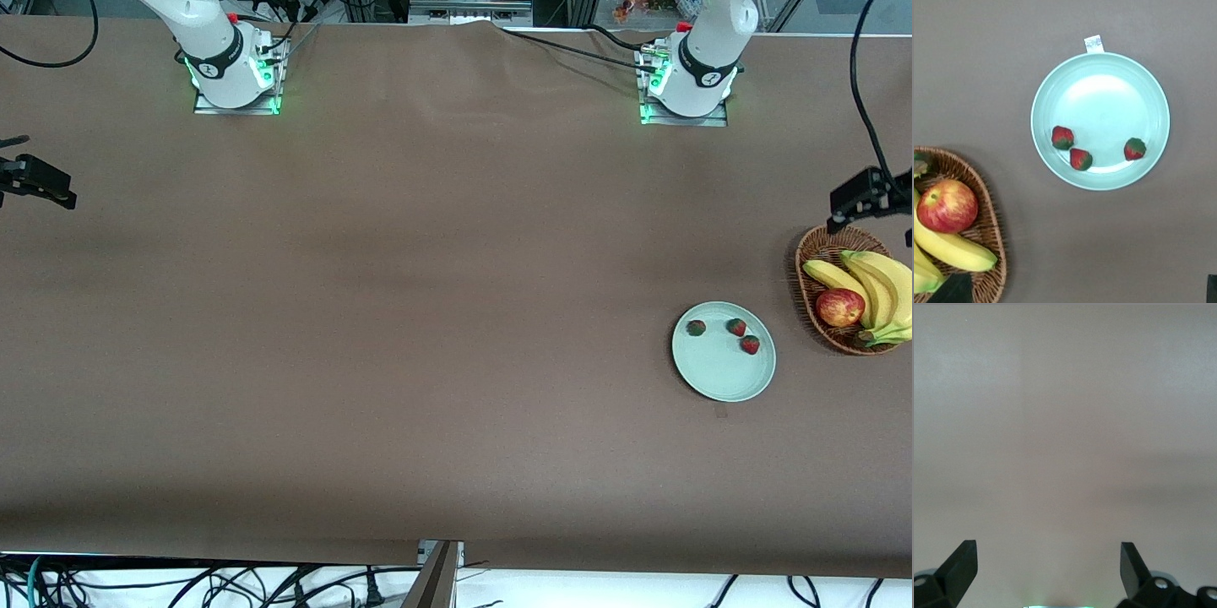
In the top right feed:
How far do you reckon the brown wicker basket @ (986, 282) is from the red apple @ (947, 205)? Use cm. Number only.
14.5
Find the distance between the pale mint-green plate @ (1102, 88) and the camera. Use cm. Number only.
57.8
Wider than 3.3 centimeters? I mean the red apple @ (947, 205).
yes
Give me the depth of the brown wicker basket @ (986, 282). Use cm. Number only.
59.0
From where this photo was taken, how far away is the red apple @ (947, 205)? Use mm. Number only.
525
